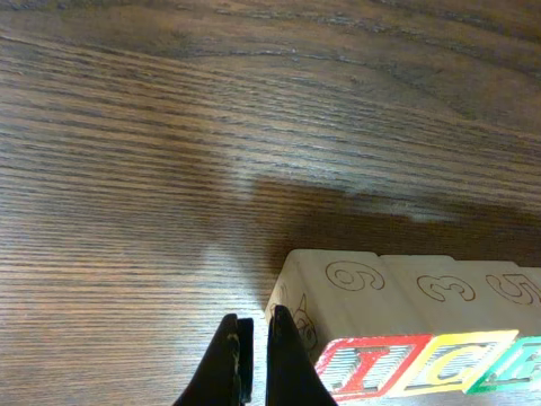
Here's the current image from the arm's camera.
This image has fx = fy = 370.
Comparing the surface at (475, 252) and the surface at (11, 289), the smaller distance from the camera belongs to the surface at (11, 289).
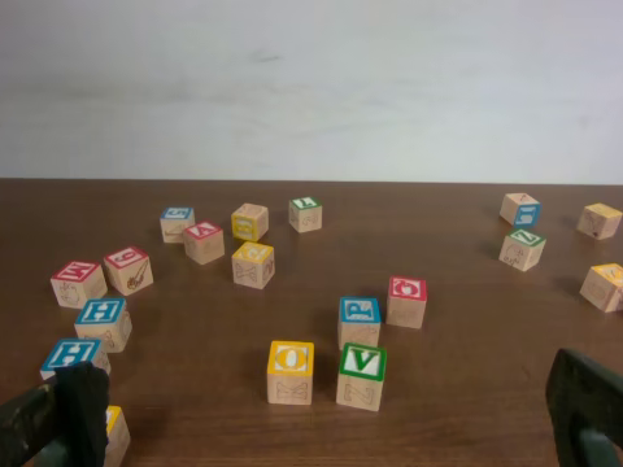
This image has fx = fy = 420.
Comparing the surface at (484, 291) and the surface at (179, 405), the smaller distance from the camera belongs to the surface at (179, 405).
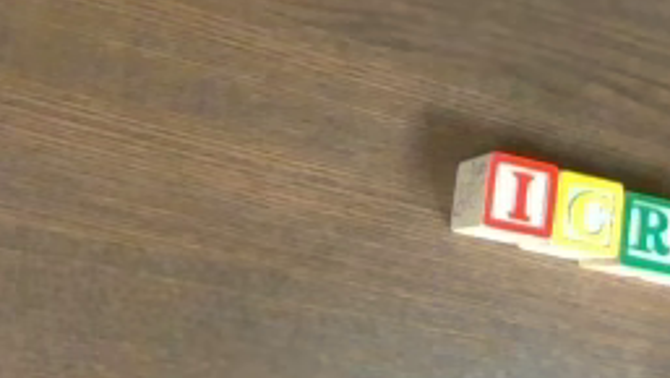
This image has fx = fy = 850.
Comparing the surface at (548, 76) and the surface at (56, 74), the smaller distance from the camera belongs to the surface at (56, 74).
